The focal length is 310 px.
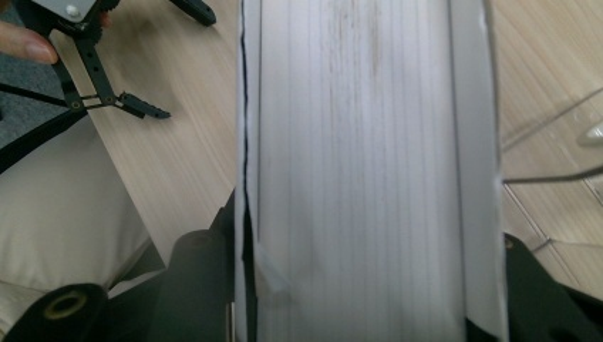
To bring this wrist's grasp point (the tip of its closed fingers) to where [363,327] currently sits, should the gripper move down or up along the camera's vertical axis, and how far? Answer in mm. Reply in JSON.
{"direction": "down", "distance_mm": 26}

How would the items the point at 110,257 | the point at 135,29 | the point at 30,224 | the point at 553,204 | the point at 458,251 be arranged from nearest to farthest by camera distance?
the point at 458,251
the point at 553,204
the point at 135,29
the point at 30,224
the point at 110,257

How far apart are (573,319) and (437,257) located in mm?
23

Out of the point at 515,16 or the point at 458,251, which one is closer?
the point at 458,251

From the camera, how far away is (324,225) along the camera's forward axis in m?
0.065

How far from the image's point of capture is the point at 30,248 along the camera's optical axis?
34.7 centimetres

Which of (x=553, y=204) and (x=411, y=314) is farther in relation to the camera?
(x=553, y=204)

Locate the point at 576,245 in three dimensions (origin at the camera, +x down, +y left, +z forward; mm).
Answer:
(60, -220, 245)

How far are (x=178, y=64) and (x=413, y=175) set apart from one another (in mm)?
284

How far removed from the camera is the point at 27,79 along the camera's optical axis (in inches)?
41.37

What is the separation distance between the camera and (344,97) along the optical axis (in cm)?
6.4

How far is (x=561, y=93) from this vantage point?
25.8 cm

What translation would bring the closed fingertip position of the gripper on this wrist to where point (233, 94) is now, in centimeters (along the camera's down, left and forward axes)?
(-7.6, 7.0, 17.0)

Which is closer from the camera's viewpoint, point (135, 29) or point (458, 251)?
point (458, 251)

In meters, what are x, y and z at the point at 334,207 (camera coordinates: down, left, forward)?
(0.008, -0.007, 0.064)

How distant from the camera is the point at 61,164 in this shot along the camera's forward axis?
371 millimetres

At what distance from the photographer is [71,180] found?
368 millimetres

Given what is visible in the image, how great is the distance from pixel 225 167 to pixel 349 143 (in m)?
0.225

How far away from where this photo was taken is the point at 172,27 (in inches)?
11.58

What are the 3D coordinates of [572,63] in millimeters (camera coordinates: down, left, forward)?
(-91, -230, 260)

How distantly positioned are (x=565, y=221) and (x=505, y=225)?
0.046 metres

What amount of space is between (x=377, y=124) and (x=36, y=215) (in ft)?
1.429

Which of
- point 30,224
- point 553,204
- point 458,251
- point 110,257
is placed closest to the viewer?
point 458,251

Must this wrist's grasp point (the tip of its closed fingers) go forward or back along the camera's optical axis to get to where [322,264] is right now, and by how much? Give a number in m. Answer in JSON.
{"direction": "back", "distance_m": 0.048}

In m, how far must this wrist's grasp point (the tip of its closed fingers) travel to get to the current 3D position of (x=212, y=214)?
0.184

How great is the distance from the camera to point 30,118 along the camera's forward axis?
1.031 meters

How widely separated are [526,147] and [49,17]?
1.225 ft
